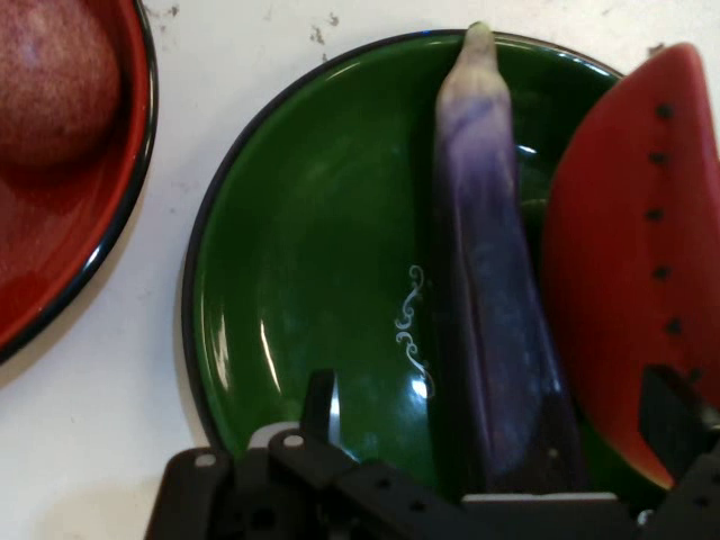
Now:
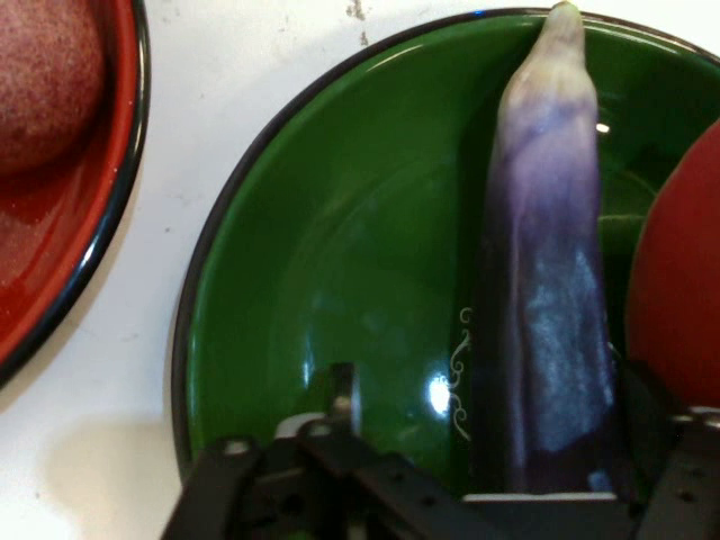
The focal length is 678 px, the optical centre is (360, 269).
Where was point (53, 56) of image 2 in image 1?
[85, 72]
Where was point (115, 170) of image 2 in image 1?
[134, 157]
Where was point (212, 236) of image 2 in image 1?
[209, 207]
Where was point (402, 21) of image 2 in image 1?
[355, 44]
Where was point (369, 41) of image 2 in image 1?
[328, 58]
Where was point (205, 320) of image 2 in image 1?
[206, 270]
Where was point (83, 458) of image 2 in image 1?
[111, 390]
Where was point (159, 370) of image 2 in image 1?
[169, 321]
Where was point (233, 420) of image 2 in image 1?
[230, 349]
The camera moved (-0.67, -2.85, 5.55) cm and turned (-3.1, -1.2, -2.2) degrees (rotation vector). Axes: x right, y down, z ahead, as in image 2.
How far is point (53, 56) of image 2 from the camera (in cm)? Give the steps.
In image 1: (85, 72)
Lens distortion: small
With the camera's turn undone = (85, 72) rotated by (3.1, 1.2, 2.2) degrees = (105, 23)
Disparity in x = 105 - 53 = 52 px
Pixels from centre = 105 - 360 = -255 px
Depth = (focal length · move right - pixels from centre · move ahead) / disparity = (678 · (-0.67) - (-255) · 5.55) / 52 = (-454.26 - (-1415.25)) / 52 = 960.99 / 52 = 18.5 cm
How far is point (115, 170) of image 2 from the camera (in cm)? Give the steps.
In image 1: (134, 157)
Lens distortion: small
With the camera's turn undone = (134, 157) rotated by (3.1, 1.2, 2.2) degrees = (153, 111)
Disparity in y = 111 - 170 = -59 px
Pixels from centre = 111 - 269 = -158 px
Depth = (focal length · move down - pixels from centre · move ahead) / disparity = (678 · (-2.85) - (-158) · 5.55) / (-59) = (-1932.3 - (-876.9)) / (-59) = -1055.4 / (-59) = 17.9 cm
